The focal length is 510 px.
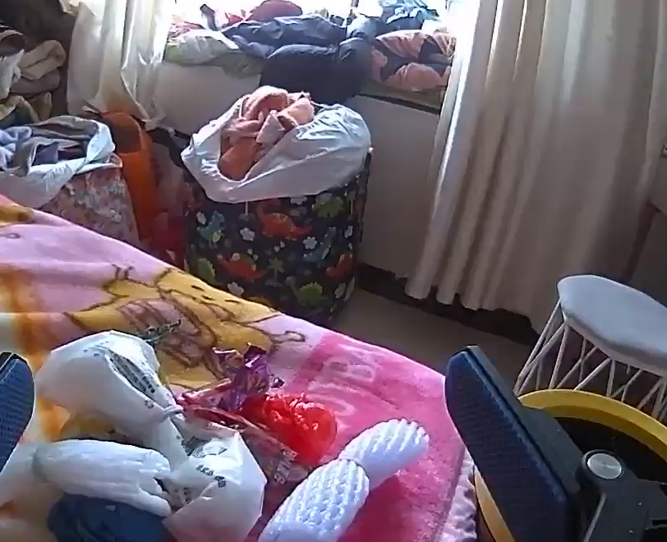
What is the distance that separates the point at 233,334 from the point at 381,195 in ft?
3.947

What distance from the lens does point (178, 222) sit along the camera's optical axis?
1744 millimetres

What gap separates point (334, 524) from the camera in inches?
9.43

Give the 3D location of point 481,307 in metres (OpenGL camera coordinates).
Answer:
(0.473, -0.120, -1.560)

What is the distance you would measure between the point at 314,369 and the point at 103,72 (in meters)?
1.592

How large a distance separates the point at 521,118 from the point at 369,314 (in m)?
0.759

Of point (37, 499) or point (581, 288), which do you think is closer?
point (37, 499)

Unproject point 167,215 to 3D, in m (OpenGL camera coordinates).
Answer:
(-0.597, 0.198, -1.750)

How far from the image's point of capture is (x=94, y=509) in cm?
21.8

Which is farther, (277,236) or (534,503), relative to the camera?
(277,236)

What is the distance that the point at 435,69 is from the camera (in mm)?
1481

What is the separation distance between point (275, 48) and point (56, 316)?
1.439m

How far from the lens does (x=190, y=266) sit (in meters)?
1.481

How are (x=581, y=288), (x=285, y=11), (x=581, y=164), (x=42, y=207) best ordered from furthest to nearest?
(x=285, y=11)
(x=581, y=164)
(x=42, y=207)
(x=581, y=288)

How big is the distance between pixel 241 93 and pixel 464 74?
810 mm

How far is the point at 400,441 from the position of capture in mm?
328

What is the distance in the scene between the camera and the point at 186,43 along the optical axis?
167.6 cm

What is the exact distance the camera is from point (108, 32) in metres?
1.538

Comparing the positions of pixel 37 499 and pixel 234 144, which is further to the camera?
pixel 234 144

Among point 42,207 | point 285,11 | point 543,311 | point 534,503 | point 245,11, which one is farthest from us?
point 245,11

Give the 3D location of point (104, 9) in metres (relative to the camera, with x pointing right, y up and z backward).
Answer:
(-0.805, 0.955, -1.528)

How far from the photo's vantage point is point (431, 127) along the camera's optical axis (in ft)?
4.934

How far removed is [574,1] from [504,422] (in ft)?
4.988
